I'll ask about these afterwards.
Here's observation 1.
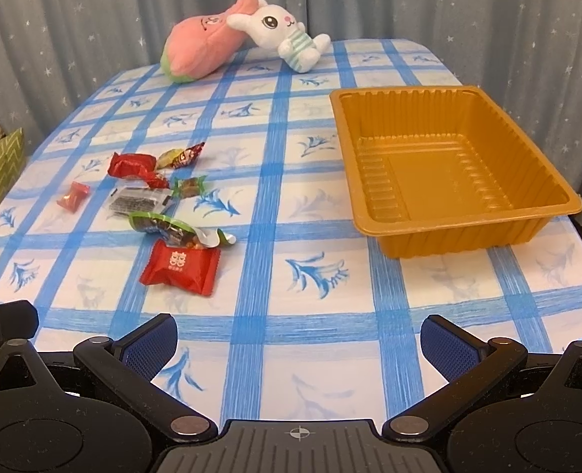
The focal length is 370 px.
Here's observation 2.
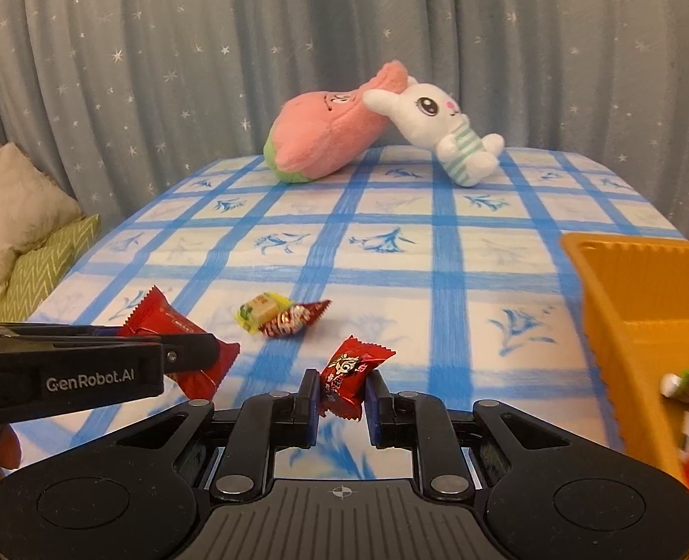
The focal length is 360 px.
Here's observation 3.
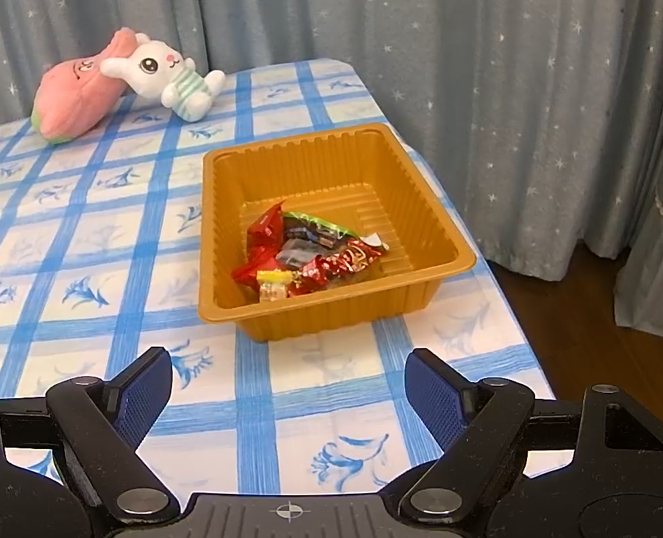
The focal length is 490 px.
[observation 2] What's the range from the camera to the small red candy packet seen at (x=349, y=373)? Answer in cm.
13.0
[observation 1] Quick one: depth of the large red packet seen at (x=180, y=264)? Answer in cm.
31.9
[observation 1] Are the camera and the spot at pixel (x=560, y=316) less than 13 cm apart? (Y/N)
N.
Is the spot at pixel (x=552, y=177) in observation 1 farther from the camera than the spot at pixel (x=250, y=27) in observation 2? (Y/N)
N.
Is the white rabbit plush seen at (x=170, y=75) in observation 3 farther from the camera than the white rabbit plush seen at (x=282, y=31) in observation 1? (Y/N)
Y.
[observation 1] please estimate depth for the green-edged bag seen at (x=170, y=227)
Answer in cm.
35.0
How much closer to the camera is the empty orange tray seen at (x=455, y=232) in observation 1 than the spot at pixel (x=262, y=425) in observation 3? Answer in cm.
6.2
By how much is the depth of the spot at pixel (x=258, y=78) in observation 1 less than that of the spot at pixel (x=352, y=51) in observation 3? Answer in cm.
32.5
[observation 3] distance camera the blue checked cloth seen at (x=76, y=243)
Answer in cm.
53.3
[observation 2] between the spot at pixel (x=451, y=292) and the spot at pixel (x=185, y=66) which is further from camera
spot at pixel (x=185, y=66)
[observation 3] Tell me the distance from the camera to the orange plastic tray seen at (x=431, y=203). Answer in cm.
42.7
